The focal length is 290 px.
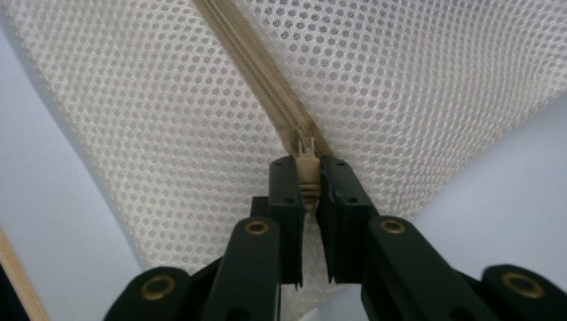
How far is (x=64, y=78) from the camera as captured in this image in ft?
0.465

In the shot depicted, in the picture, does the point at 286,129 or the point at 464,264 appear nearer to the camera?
the point at 286,129

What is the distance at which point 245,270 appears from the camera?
5.5 cm

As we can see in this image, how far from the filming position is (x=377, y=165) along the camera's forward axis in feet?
0.360

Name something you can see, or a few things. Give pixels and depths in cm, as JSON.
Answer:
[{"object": "zipper", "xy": [261, 74], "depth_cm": 10.9}]

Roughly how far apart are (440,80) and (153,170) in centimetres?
11.7

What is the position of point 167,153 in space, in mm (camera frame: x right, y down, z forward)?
(-42, -3, 107)

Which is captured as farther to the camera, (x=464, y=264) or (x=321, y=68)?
(x=464, y=264)

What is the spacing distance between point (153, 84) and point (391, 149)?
95 millimetres

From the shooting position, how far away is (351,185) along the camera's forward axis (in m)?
0.083

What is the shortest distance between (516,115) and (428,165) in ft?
0.173

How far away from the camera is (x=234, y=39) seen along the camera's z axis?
0.374ft

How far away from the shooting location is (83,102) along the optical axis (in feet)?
0.462

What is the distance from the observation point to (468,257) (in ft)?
0.485

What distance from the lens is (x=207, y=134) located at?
0.348ft

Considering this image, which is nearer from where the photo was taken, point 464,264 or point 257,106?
point 257,106

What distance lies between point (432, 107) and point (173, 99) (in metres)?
0.100

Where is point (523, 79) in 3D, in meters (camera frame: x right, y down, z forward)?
(0.116, -0.039, 0.139)
